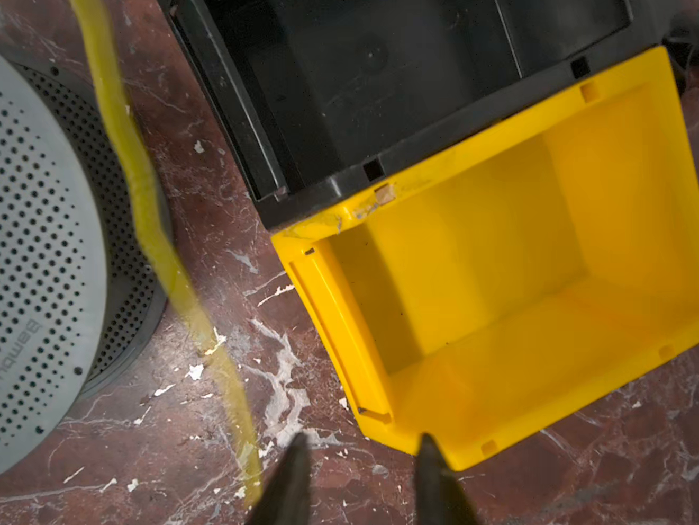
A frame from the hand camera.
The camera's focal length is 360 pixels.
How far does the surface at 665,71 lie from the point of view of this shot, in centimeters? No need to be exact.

~14cm

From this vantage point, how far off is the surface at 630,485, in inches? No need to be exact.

~10in

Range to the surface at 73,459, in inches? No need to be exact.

~9in

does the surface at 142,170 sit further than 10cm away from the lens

yes

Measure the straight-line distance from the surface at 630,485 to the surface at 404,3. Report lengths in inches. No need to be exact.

~13in

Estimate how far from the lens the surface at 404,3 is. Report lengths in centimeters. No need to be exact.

~20cm

